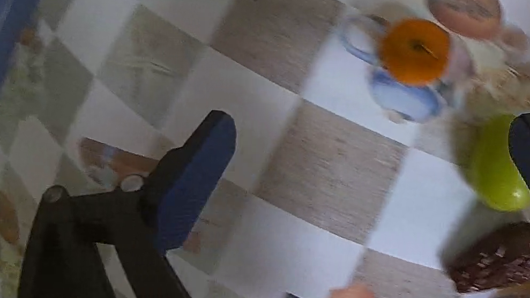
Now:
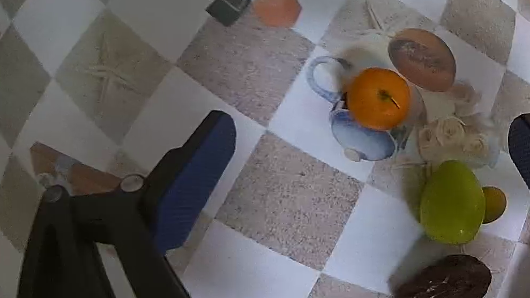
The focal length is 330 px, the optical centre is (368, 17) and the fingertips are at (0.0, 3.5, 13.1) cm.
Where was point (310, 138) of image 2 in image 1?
[346, 101]
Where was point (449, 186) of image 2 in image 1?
[500, 142]
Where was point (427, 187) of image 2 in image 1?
[478, 147]
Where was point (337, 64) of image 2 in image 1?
[370, 21]
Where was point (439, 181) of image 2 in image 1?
[488, 138]
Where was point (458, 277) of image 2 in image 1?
[514, 250]
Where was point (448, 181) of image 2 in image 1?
[498, 137]
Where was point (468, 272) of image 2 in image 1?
[524, 243]
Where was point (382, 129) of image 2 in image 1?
[424, 85]
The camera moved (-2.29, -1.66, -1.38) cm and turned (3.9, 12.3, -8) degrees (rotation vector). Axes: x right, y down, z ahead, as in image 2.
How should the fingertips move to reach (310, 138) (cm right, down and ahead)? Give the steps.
In image 1: (346, 101)
Lens distortion: small
Corrected for the turn = (346, 101) rotated by (-3.9, -12.3, 8) degrees = (258, 120)
Shift in x = 258 - 310 = -52 px
Pixels from centre = 258 - 368 = -110 px
Depth = (focal length × move right - pixels from centre × move ahead) / shift = (330 × (-2.29) - (-110) × (-1.38)) / (-52) = (-755.7 - 151.8) / (-52) = -907.5 / (-52) = 17.5 cm
Right of the camera ≈ -3.3 cm
Down from the camera ≈ 6.8 cm
Offset = (right, down, depth) - fingertips = (-3.3, 6.8, 17.5) - (0.0, 3.5, 13.1) = (-3.3, 3.3, 4.4) cm
Is that point where the fingertips would close? no
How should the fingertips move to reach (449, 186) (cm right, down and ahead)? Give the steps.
In image 1: (500, 142)
Lens distortion: noticeable, but triangulation still works here
Corrected for the turn = (500, 142) rotated by (-3.9, -12.3, 8) degrees = (407, 173)
Shift in x = 407 - 449 = -42 px
Pixels from centre = 407 - 368 = 39 px
Depth = (focal length × move right - pixels from centre × move ahead) / shift = (330 × (-2.29) - 39 × (-1.38)) / (-42) = (-755.7 - (-53.82)) / (-42) = -701.88 / (-42) = 16.7 cm
Right of the camera ≈ 4.6 cm
Down from the camera ≈ 9.7 cm
Offset = (right, down, depth) - fingertips = (4.6, 9.7, 16.7) - (0.0, 3.5, 13.1) = (4.6, 6.2, 3.6) cm
Is that point where the fingertips would close? no
